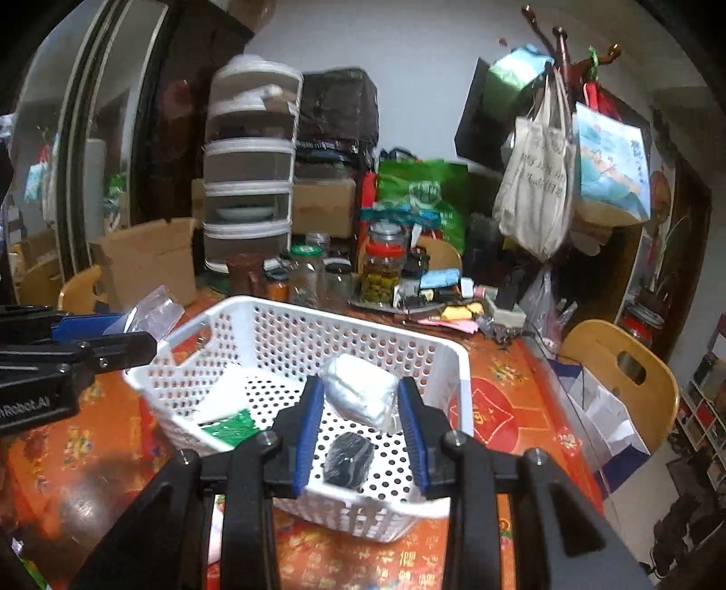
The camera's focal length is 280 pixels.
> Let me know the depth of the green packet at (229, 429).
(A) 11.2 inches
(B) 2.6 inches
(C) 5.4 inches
(A)
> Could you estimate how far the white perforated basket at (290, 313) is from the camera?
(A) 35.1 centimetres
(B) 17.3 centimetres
(A)
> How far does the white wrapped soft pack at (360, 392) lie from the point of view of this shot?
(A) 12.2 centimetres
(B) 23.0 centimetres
(A)
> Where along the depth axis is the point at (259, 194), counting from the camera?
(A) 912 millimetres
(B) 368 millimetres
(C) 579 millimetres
(C)
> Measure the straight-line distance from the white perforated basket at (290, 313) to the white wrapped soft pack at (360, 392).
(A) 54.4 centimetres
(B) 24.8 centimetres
(B)
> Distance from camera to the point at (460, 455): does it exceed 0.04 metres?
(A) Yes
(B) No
(A)
